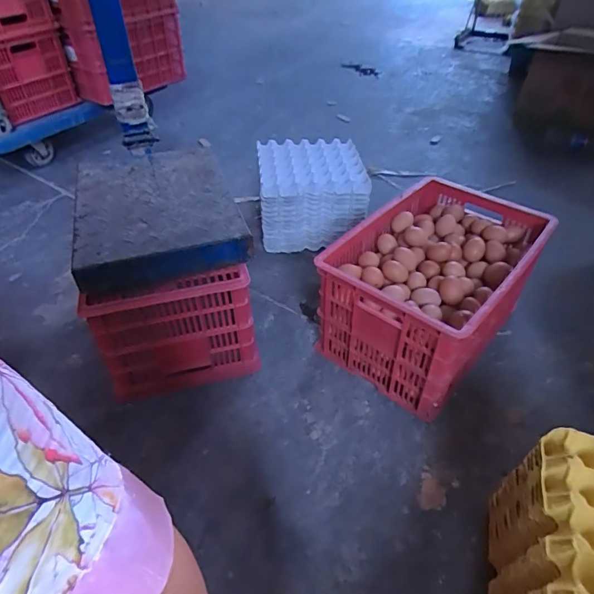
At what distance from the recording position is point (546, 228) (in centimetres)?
91.3

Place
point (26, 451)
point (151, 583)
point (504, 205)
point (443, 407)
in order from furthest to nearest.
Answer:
1. point (504, 205)
2. point (443, 407)
3. point (151, 583)
4. point (26, 451)

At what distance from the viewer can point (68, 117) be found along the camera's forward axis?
1645mm

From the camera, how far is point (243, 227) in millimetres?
782

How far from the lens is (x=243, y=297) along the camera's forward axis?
2.736 feet

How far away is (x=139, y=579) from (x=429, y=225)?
93.9 centimetres

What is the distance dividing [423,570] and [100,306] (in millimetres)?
684

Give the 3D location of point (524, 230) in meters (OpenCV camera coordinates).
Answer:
(0.505, -0.148, 0.958)

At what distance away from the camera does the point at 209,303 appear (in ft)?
2.663

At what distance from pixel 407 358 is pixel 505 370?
302 millimetres

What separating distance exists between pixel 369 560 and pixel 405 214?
2.252 feet

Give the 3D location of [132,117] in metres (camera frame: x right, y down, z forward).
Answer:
(-0.393, -0.429, 1.030)

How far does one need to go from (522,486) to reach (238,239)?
583 millimetres

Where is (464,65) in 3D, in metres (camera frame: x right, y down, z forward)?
(0.903, -1.248, 2.329)

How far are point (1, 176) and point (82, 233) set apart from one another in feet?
3.822

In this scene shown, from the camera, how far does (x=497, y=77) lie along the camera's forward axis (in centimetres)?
223.5

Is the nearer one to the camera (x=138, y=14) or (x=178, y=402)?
(x=178, y=402)

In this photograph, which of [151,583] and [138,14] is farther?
[138,14]

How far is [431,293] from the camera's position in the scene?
84.9 cm

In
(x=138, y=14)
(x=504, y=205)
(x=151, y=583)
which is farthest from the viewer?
(x=138, y=14)

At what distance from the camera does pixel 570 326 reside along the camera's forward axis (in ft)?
3.390

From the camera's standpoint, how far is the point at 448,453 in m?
0.809

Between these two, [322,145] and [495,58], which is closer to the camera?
[322,145]
